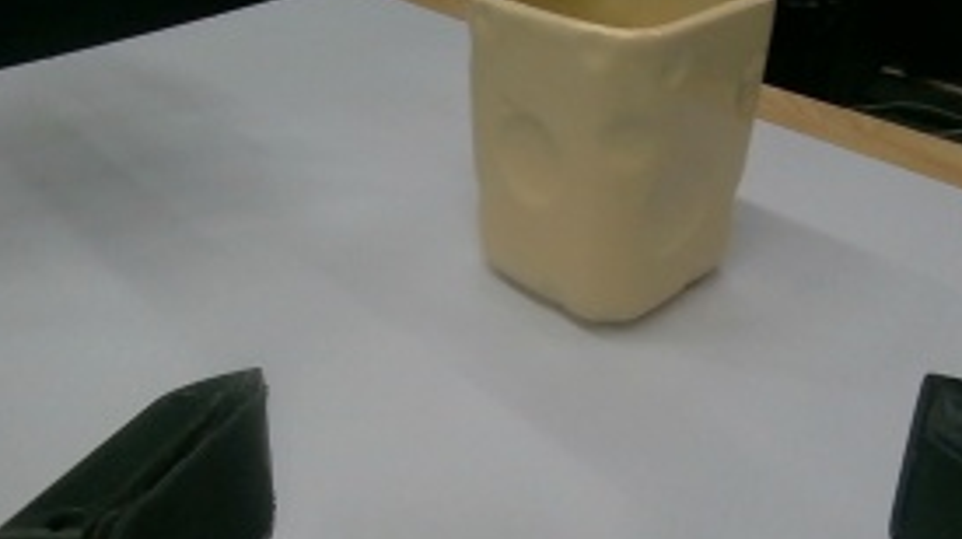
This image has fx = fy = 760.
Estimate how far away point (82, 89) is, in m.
0.483
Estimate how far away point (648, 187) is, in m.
0.245
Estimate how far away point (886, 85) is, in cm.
200.5
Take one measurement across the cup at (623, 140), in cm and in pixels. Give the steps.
True size ~ 9.6 cm
Opposite edges: (474, 140), (746, 140)
Size in pixels = 746 - 474 = 272 px
